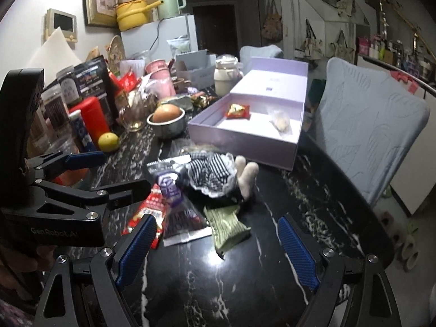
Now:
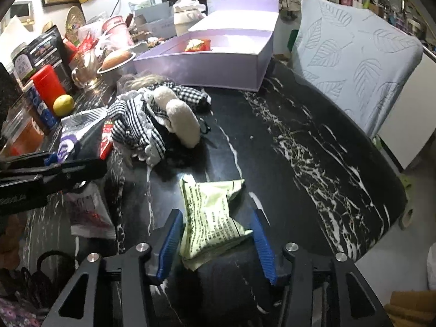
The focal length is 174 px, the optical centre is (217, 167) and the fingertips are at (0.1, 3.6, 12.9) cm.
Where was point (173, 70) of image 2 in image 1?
[225, 142]
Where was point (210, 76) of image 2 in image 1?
[256, 153]
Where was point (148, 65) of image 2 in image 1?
[202, 131]
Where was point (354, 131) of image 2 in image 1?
[360, 204]
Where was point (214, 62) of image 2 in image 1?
[260, 143]
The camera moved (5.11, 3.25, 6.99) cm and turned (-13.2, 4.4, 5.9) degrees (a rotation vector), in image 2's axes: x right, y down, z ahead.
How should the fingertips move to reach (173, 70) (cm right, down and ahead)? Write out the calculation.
Same point in image 1: (225, 142)
Lens distortion: too large to triangulate
Estimated depth ≈ 24.2 cm
Right of the camera ≈ -6.9 cm
Down from the camera ≈ -15.4 cm
From the fingertips = (right, down, depth) - fingertips = (-6.9, -15.4, 24.2) - (0.1, 3.6, 12.9) = (-7.0, -19.0, 11.3) cm
Between the fingers? no
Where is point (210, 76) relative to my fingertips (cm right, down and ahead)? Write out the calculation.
Same point in image 1: (256, 153)
Lens distortion: too large to triangulate
Estimated depth ≈ 23.3 cm
Right of the camera ≈ -0.9 cm
Down from the camera ≈ -13.4 cm
From the fingertips = (right, down, depth) - fingertips = (-0.9, -13.4, 23.3) - (0.1, 3.6, 12.9) = (-1.0, -17.0, 10.4) cm
Between the fingers? no
